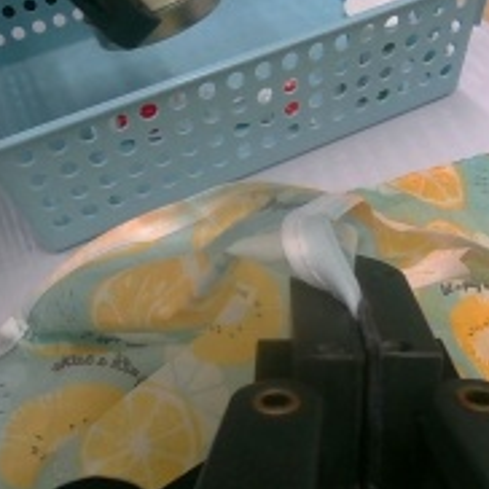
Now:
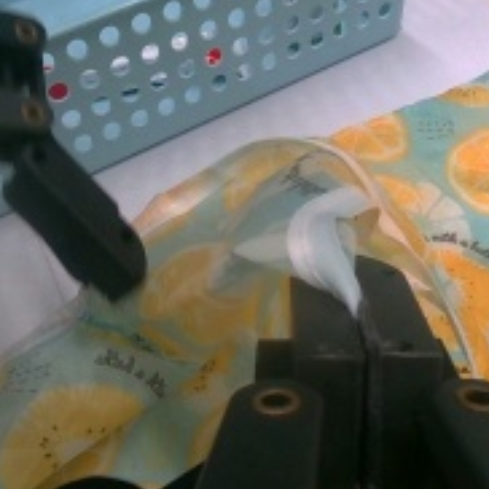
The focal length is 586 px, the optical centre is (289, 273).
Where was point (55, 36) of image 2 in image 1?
[162, 90]
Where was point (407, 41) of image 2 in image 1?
[462, 98]
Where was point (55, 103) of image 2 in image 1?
[150, 145]
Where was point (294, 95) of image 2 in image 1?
[357, 143]
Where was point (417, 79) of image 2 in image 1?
[472, 136]
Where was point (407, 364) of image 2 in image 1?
on the gripper
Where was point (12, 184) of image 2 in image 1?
moved
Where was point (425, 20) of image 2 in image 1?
[480, 79]
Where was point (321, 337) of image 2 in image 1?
on the gripper
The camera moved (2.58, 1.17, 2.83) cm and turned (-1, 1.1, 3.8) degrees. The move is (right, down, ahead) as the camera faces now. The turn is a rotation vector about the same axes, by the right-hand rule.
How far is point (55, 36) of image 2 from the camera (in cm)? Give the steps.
Same point in image 1: (162, 90)
Lens distortion: small
Corrected for the turn = (162, 90) rotated by (1, -1.1, -3.8) degrees = (137, 87)
Parallax in x = 137 - 55 = 82 px
Pixels from centre = 137 - 289 = -152 px
Depth = (focal length · move right - pixels from centre · move ahead) / parallax = (586 · 2.58 - (-152) · 2.83) / 82 = (1511.88 - (-430.16)) / 82 = 1942.04 / 82 = 23.7 cm
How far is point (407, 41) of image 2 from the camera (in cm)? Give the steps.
Same point in image 1: (462, 98)
Lens distortion: small
Corrected for the turn = (462, 98) rotated by (1, -1.1, -3.8) degrees = (438, 77)
Parallax in y = 77 - 41 = 36 px
Pixels from centre = 77 - 273 = -196 px
Depth = (focal length · move down - pixels from centre · move ahead) / parallax = (586 · 1.17 - (-196) · 2.83) / 36 = (685.62 - (-554.68)) / 36 = 1240.3 / 36 = 34.5 cm
